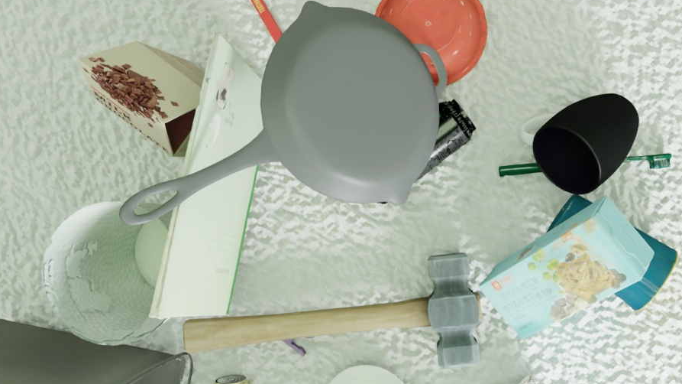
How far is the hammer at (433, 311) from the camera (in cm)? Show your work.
Opposite edges: (184, 348), (479, 305)
Actual size parallel to the image plane ≈ 32.6 cm
Apparent size = √((479 − 184)² + (348 − 305)²) = 298 px
Focal length ≈ 700 px
Distance = focal length × actual size / apparent size = 700 × 32.6 / 298 = 76.6 cm
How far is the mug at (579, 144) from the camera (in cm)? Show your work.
Opposite edges: (548, 179), (628, 99)
Actual size parallel to the image plane ≈ 12.0 cm
Apparent size = √((628 − 548)² + (179 − 99)²) = 113 px
Distance = focal length × actual size / apparent size = 700 × 12.0 / 113 = 74.3 cm
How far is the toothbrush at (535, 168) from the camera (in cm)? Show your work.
Opposite edges: (498, 172), (670, 160)
Actual size parallel to the image plane ≈ 19.0 cm
Apparent size = √((670 − 498)² + (172 − 160)²) = 172 px
Distance = focal length × actual size / apparent size = 700 × 19.0 / 172 = 77.3 cm
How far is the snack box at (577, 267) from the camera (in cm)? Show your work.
Opposite edges: (498, 313), (635, 230)
Actual size parallel to the image plane ≈ 16.3 cm
Apparent size = √((635 − 498)² + (313 − 230)²) = 160 px
Distance = focal length × actual size / apparent size = 700 × 16.3 / 160 = 71.3 cm
